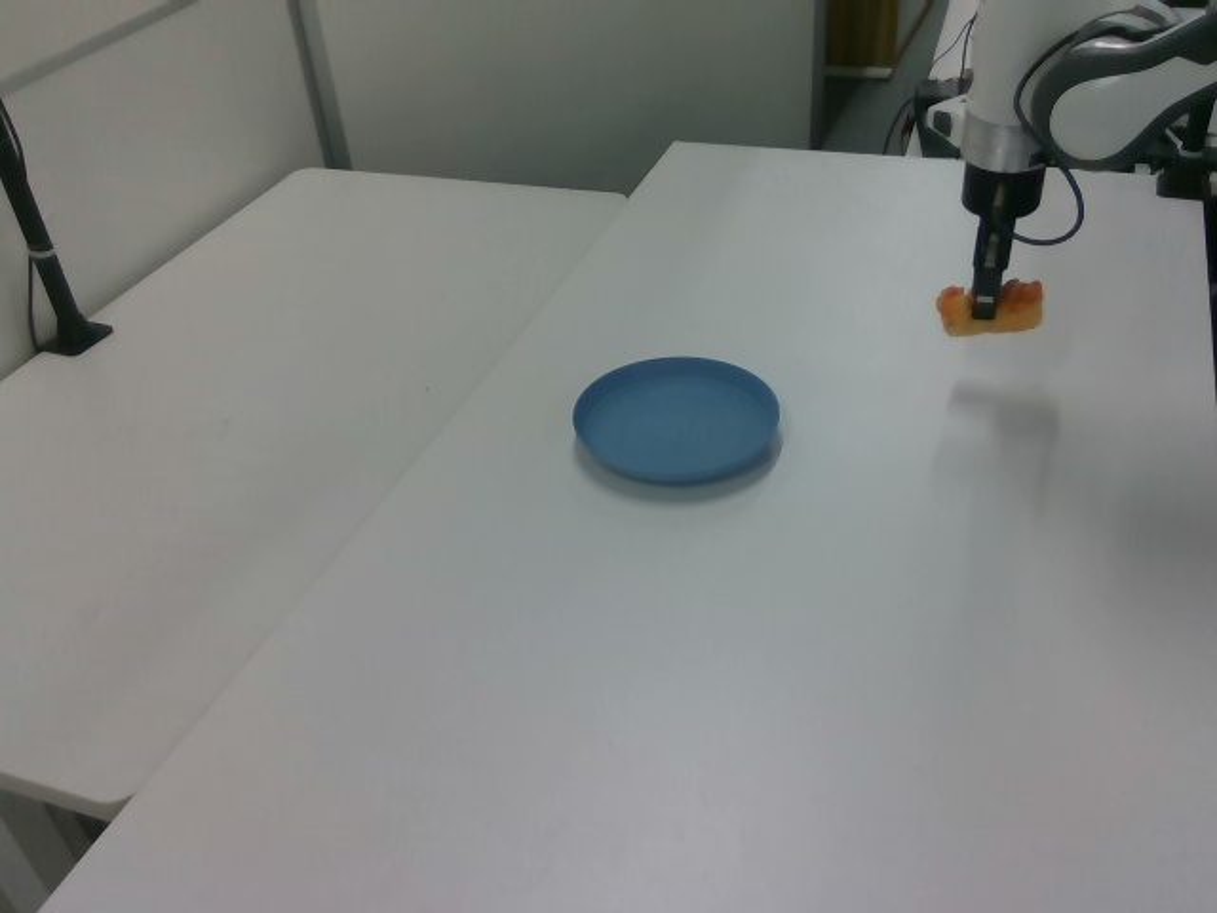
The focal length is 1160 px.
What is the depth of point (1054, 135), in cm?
95.1
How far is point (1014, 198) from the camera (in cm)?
110.4
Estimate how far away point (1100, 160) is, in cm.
94.6
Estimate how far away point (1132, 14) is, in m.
0.970
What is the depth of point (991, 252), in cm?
113.4
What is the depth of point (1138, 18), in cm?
96.6
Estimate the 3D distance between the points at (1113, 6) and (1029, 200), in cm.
19.2
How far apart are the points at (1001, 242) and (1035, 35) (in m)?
0.207
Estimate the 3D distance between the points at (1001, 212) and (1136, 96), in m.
0.219
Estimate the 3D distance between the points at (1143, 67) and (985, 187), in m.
0.221
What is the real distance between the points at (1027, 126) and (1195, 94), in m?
0.175
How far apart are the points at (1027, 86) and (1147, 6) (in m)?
0.110
